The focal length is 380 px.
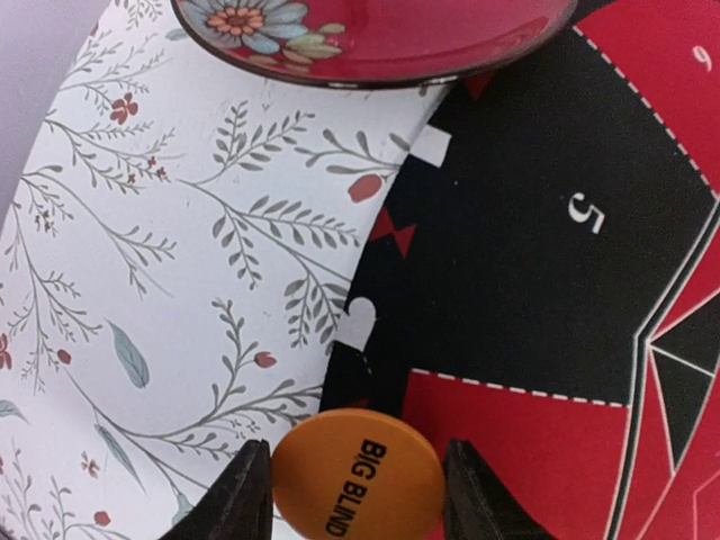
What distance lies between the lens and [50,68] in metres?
0.131

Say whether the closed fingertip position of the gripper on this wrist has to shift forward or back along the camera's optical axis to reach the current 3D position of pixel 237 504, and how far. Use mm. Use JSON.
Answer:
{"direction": "back", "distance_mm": 31}

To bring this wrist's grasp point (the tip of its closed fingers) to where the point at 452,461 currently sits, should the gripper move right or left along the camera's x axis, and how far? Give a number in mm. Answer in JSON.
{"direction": "right", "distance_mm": 22}

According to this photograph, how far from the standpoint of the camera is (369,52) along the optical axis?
0.346ft

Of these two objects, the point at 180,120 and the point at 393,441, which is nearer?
the point at 393,441

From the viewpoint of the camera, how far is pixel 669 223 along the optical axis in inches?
4.09

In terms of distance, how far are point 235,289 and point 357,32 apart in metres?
0.093

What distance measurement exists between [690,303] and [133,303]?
19.7cm

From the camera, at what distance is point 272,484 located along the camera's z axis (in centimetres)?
7.3

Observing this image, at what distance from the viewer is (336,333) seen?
109 millimetres

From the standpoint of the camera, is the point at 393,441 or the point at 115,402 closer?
the point at 393,441

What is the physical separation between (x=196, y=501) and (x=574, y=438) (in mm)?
129

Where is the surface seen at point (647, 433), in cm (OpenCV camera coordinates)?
(10.1, 5.9, 9.9)

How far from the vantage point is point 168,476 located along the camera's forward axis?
0.363 ft

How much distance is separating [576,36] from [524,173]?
0.066 metres

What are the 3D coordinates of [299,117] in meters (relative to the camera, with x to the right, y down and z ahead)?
(-0.019, -0.048, 0.117)

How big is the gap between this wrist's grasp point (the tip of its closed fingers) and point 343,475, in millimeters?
8

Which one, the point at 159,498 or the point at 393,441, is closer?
the point at 393,441

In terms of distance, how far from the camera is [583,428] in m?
0.101

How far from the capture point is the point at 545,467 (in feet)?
0.331

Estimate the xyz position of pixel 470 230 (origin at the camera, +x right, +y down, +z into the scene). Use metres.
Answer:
(0.033, -0.010, 0.109)

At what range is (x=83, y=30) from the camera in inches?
5.16

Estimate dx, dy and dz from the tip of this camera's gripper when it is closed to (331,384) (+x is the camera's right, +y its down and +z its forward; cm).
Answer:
(-0.8, -1.7, 1.4)

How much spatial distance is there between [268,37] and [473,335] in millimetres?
115

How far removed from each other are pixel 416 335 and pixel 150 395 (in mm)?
91
